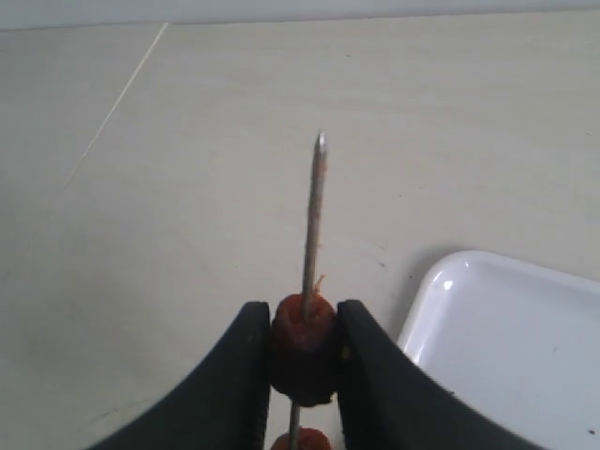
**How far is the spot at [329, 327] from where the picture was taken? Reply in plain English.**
The scene depth at the spot at [329, 327] is 10.9 centimetres.

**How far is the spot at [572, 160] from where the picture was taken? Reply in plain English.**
The scene depth at the spot at [572, 160] is 29.8 centimetres.

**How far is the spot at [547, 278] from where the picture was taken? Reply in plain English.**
The scene depth at the spot at [547, 278] is 26.5 centimetres.

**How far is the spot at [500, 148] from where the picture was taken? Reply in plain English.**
The scene depth at the spot at [500, 148] is 32.5 centimetres.

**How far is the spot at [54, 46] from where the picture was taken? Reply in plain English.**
The scene depth at the spot at [54, 46] is 81.5 centimetres.

